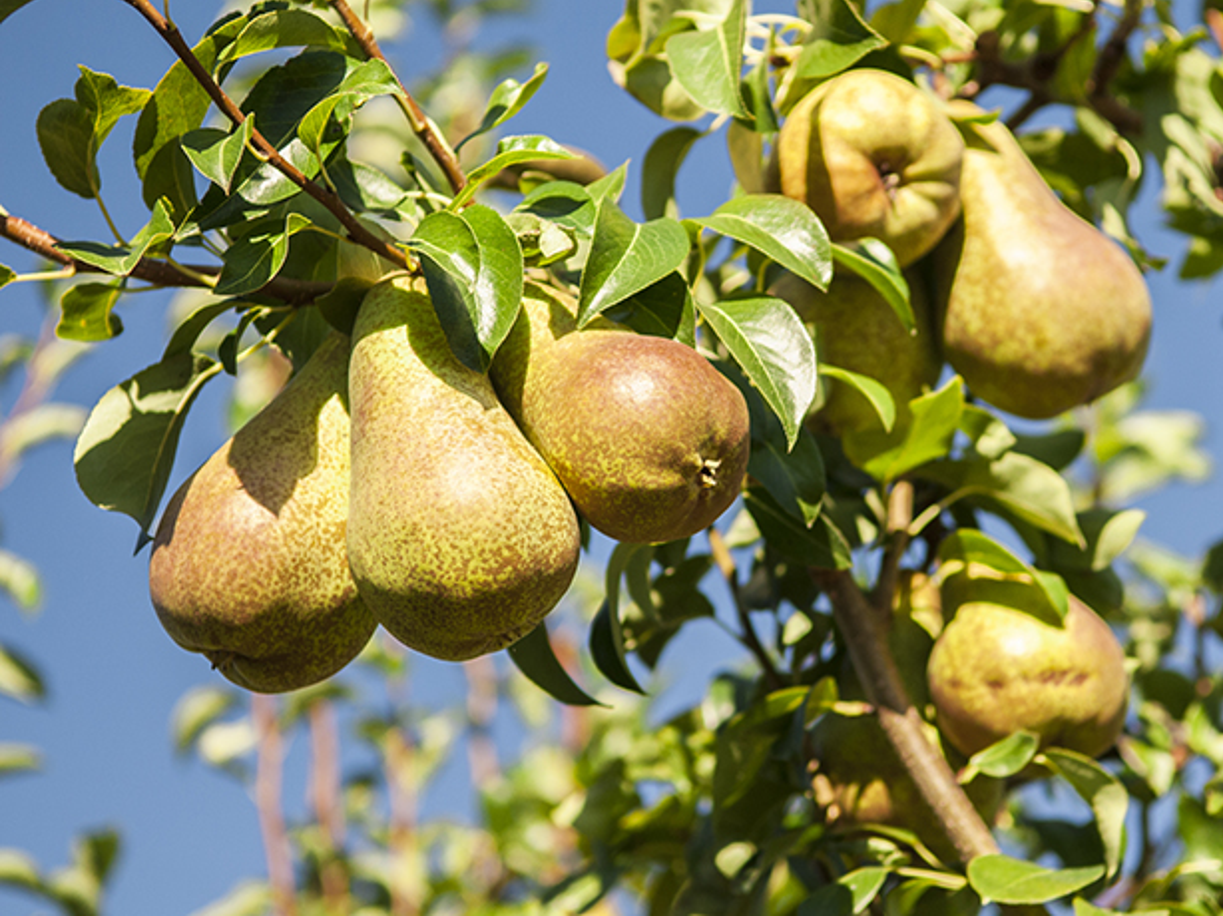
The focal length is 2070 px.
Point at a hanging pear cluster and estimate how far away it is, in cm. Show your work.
Position in the image: (437, 486)
Edges: (150, 594), (730, 385)
Size in the image = sqrt((730 - 150)^2 + (594 - 385)^2) = 617 px
Actual size: about 19.2 cm
Depth = focal length * actual size / size in the image = 2070 * 19.2 / 617 = 64.4 cm
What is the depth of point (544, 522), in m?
0.62
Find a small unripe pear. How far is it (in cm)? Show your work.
Position in the image: (638, 433)
Edges: (536, 355), (730, 502)
Size in the image = sqrt((730 - 536)^2 + (502 - 355)^2) = 243 px
Actual size: about 7.5 cm
Depth = focal length * actual size / size in the image = 2070 * 7.5 / 243 = 63.9 cm
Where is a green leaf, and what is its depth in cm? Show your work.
Position in the image: (138, 435)
Edges: (100, 506), (184, 353)
Size in the image = sqrt((184 - 100)^2 + (506 - 353)^2) = 175 px
Actual size: about 6.1 cm
Depth = focal length * actual size / size in the image = 2070 * 6.1 / 175 = 72.2 cm
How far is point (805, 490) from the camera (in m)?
0.75
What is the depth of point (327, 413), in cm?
69.3
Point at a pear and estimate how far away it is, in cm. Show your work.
Position in the image: (445, 490)
Edges: (381, 283), (496, 650)
Size in the image = sqrt((496 - 381)^2 + (650 - 283)^2) = 385 px
Actual size: about 11.5 cm
Depth = focal length * actual size / size in the image = 2070 * 11.5 / 385 = 61.8 cm
